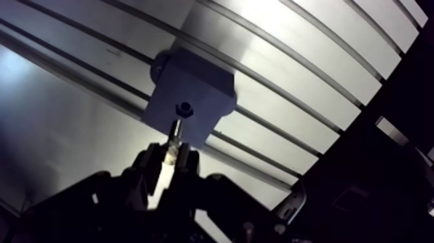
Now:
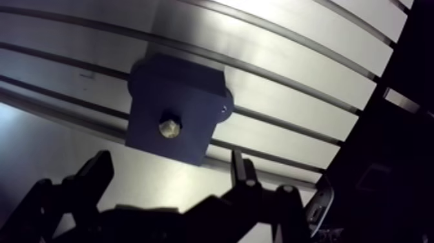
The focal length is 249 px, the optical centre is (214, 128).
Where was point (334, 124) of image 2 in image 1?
[317, 137]
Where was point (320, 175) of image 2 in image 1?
[297, 179]
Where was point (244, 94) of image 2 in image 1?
[246, 96]
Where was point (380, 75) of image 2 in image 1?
[365, 104]
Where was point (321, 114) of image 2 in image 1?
[308, 126]
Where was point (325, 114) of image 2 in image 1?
[311, 127]
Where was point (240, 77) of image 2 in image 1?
[245, 82]
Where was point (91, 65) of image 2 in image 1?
[120, 44]
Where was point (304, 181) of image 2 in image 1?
[282, 182]
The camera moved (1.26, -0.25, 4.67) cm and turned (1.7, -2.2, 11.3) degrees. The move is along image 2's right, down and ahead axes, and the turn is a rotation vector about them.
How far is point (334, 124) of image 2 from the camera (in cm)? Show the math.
Match in image 1: (317, 137)
Lens distortion: too large to triangulate
Depth by eye ≈ 28.7 cm
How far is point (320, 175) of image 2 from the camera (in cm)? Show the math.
Match in image 1: (297, 179)
Lens distortion: too large to triangulate
Depth by eye ≈ 33.0 cm
